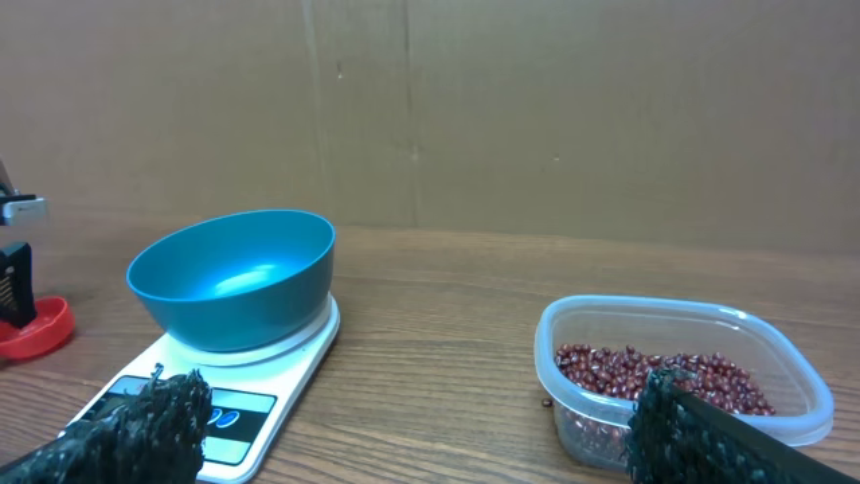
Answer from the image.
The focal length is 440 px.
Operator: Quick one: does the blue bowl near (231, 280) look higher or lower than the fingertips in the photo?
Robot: In the photo, the blue bowl near (231, 280) appears higher than the fingertips.
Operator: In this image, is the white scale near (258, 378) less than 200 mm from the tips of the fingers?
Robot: No.
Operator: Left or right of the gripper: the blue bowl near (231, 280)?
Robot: The blue bowl near (231, 280) is positioned to the gripper's left.
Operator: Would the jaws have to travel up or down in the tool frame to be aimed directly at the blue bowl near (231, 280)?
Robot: To aim directly at the blue bowl near (231, 280), the end effector must shift, in its own frame, down.
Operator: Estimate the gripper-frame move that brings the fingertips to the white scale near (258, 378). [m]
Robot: The fingertips will meet the white scale near (258, 378) after a gripper-frame move of 0.132 m to the left, 0.169 m down and 0.192 m forward.
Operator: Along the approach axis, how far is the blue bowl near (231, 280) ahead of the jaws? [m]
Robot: The axial distance from the jaws to the blue bowl near (231, 280) is 0.309 m.
